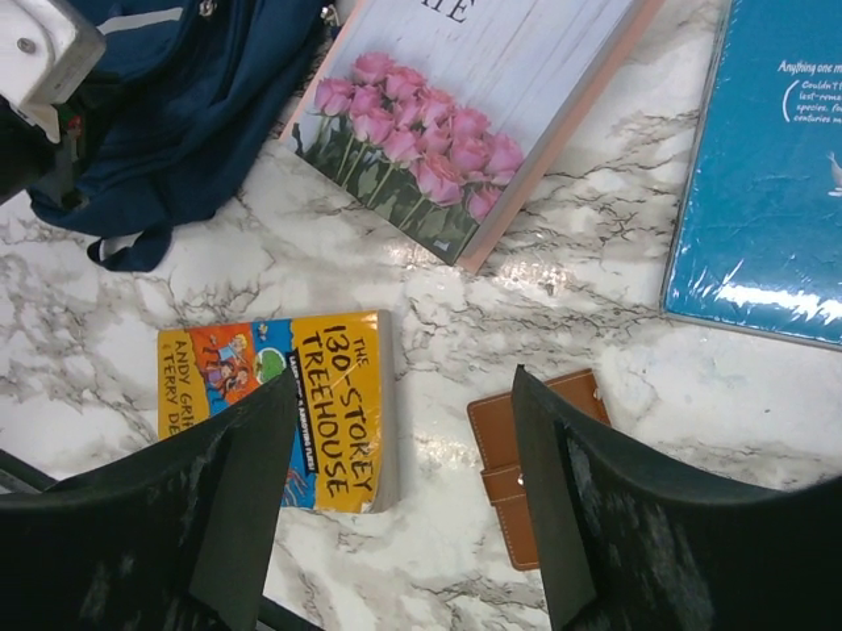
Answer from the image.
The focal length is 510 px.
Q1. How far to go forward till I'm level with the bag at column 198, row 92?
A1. Close to 0.25 metres.

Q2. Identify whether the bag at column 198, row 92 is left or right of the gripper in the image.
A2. Left, that's it.

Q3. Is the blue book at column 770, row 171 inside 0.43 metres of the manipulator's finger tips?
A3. yes

